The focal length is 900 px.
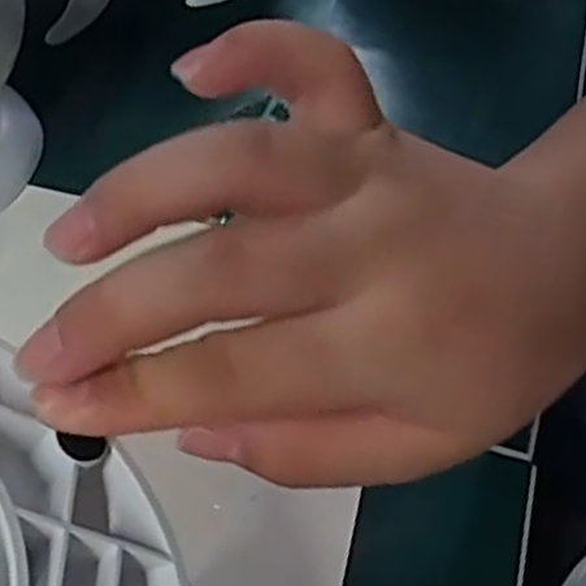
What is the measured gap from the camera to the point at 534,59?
18.99 inches

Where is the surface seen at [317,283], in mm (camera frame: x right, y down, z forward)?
(5, -2, 173)

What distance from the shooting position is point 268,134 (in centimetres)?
17.3

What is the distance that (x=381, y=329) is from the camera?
0.586ft

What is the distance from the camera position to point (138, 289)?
0.169 m

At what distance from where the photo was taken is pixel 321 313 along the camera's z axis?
6.91 inches

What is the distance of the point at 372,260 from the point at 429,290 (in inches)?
0.54

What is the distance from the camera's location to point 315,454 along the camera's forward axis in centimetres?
19.8

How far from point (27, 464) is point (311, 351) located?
6.4 cm

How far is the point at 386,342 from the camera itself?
0.588ft

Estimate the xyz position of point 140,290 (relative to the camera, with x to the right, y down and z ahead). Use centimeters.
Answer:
(-2.9, -0.1, 16.9)

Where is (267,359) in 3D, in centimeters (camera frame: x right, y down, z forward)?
(-0.5, 1.3, 17.6)

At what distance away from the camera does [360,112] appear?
0.197 m

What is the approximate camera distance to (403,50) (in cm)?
46.7
